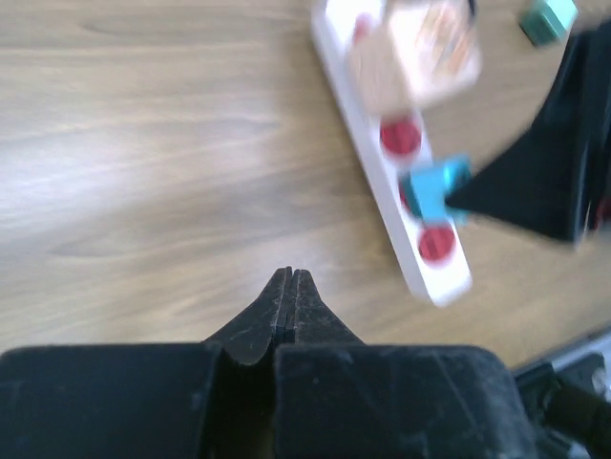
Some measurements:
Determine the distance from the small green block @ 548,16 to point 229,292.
Around 423 mm, point to point.

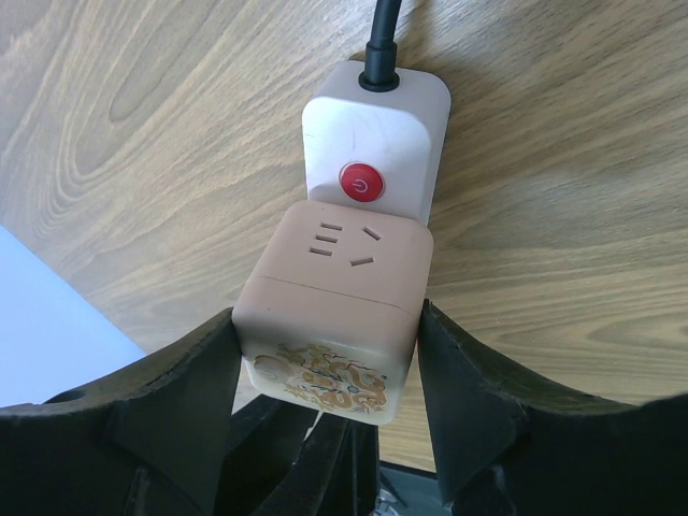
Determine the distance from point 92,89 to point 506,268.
Around 249 mm, point to point.

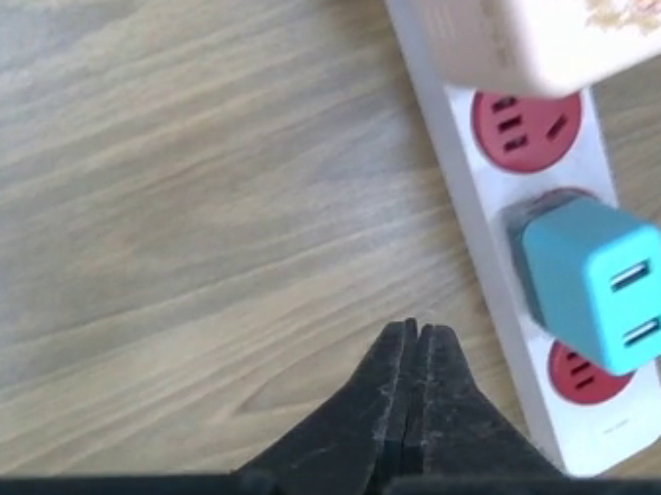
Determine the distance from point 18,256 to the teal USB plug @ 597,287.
Around 164 mm, point to point.

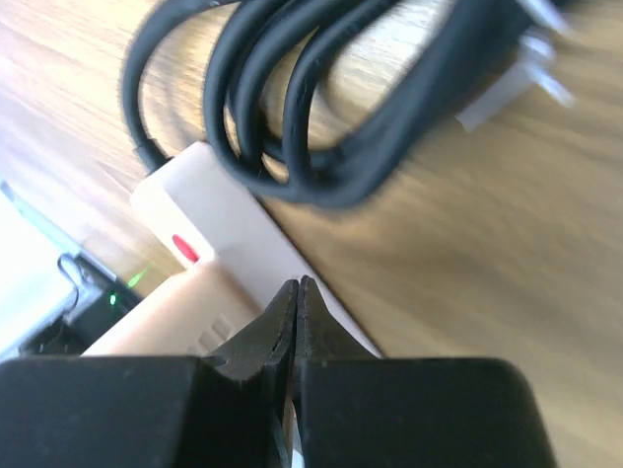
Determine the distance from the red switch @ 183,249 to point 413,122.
Around 112 mm, point to point.

